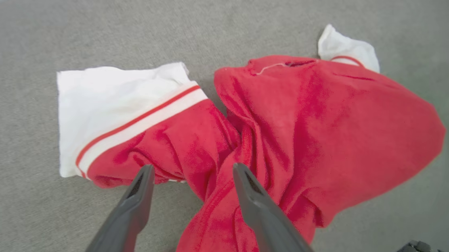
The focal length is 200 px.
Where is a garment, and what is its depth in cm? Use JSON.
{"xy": [334, 134], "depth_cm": 13.7}
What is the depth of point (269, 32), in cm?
22.5
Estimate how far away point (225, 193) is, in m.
0.136
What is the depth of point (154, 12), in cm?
22.6
